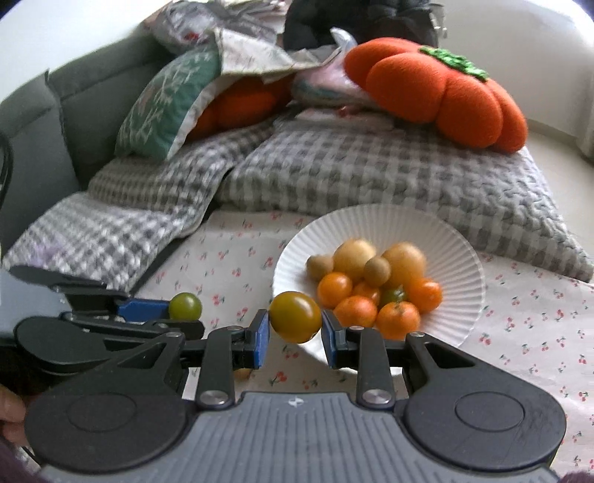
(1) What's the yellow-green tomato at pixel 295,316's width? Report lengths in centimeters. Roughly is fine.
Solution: 3 centimeters
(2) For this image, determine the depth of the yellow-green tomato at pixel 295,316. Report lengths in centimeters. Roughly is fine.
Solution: 13 centimeters
